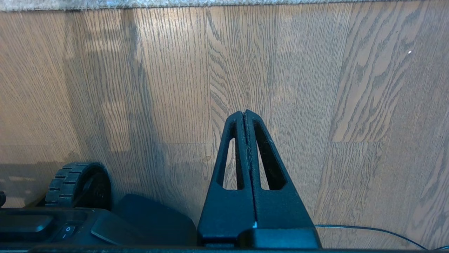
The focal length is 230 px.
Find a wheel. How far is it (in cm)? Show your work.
Pixel: (80, 185)
Endpoints: (49, 183), (110, 186)
Span in pixels = √((110 − 49)² + (186 − 183)²) = 61 px
True span ≈ 12.5 cm
Distance from the camera = focal length × true span / span in pixels = 230 × 12.5 / 61 = 47.1 cm
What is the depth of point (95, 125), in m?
0.49
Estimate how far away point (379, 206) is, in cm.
54.5
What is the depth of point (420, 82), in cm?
42.7
